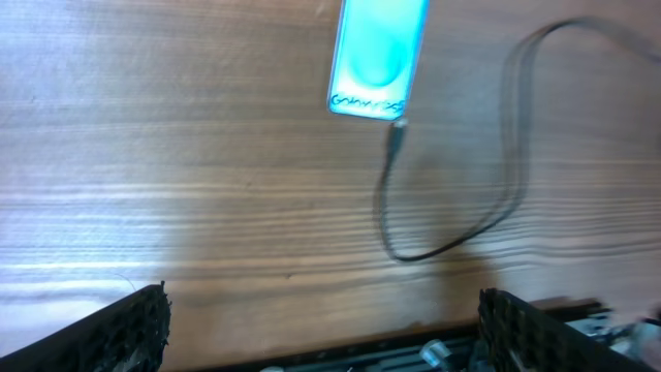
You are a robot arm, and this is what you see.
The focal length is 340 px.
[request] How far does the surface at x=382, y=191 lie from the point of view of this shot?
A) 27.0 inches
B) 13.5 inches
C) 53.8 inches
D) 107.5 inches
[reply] B)
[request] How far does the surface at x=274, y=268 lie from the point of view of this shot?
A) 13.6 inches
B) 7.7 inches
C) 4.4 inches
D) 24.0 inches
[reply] A)
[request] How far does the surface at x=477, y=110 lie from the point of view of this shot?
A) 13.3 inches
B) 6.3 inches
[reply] A)
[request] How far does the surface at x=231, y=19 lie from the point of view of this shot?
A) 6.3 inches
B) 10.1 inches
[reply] B)
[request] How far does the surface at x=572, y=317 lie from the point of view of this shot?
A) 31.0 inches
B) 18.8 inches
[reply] B)
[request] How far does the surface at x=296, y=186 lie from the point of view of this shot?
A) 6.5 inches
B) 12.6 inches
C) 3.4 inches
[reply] B)
